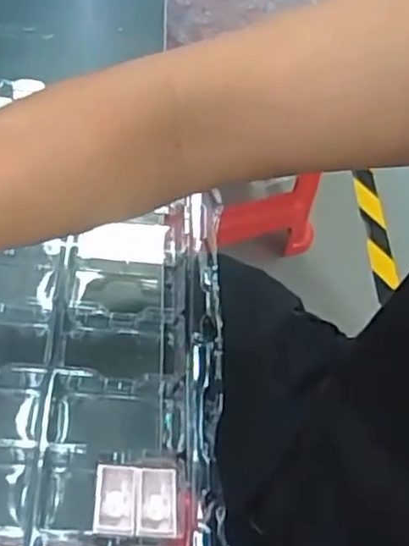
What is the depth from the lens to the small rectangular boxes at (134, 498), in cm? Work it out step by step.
Edges: (94, 502), (178, 502)
Physical size across the view ≈ 4.6 cm
Apparent size = 178 - 94 = 84 px
Focal length ≈ 660 px
Distance = focal length · physical size / apparent size = 660 · 4.6 / 84 = 36.1 cm
